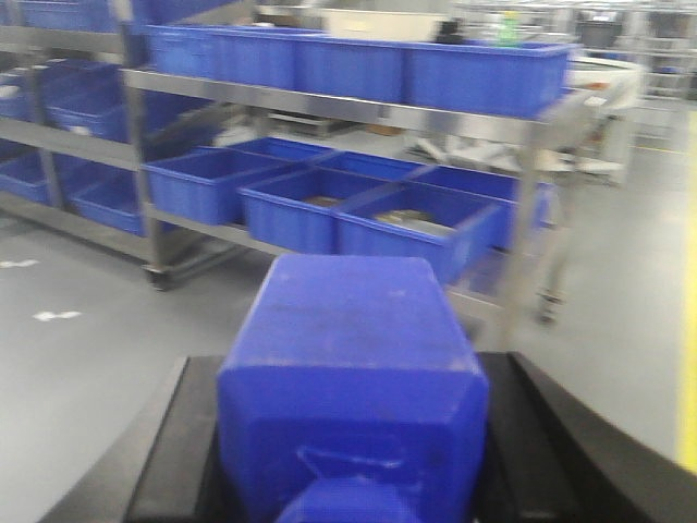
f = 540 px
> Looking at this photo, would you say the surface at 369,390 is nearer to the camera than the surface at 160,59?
yes
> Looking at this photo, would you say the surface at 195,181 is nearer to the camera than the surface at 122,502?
no
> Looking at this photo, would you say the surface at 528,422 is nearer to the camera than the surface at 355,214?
yes
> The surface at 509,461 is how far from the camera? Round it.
8 cm
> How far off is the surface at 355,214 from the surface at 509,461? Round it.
154 cm
